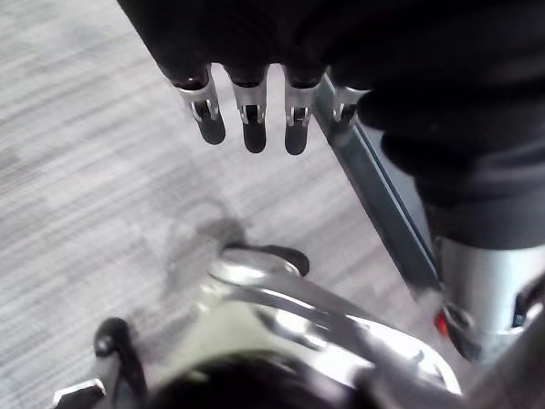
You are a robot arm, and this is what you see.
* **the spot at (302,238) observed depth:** 0.619 m
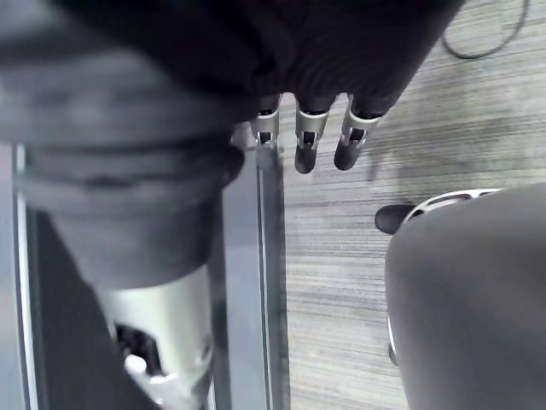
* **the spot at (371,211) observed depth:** 0.559 m
